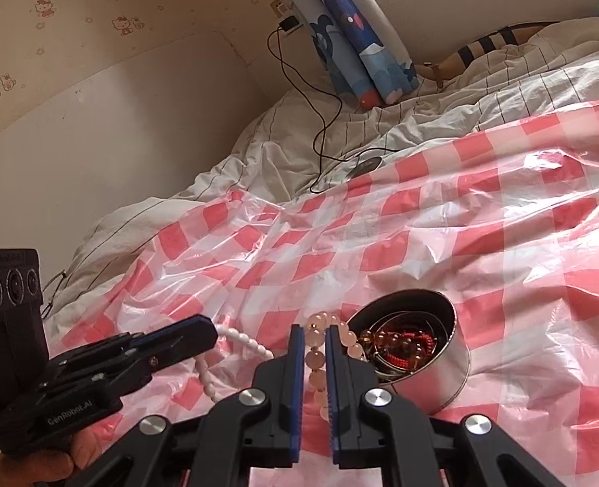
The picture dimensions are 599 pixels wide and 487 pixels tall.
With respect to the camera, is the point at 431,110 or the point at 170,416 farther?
the point at 431,110

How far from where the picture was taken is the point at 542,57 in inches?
19.05

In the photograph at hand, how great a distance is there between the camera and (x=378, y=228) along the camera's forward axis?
1.364ft

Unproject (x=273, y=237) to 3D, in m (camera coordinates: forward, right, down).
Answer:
(0.617, -0.049, -0.011)

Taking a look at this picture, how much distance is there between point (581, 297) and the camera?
15.6cm

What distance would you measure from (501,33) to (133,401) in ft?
3.885

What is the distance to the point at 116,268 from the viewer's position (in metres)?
0.516

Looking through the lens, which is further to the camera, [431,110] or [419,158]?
[431,110]

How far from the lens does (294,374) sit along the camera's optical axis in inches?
3.46

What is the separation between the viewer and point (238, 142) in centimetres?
94.1

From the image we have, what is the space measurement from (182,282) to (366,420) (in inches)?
18.76

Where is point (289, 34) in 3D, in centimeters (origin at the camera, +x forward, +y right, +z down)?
(96.6, -4.6, -74.3)

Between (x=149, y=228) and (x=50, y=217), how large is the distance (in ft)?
1.303

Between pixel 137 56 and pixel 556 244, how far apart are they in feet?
3.907

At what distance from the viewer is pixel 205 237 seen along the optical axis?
0.587 m

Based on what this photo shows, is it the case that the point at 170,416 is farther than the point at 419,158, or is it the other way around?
the point at 419,158

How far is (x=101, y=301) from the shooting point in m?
0.450

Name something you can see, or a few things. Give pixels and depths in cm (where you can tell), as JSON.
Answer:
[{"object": "white bracelet", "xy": [242, 339]}, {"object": "pale pink bead bracelet", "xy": [314, 362]}, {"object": "tin", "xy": [438, 357], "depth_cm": 17.7}]
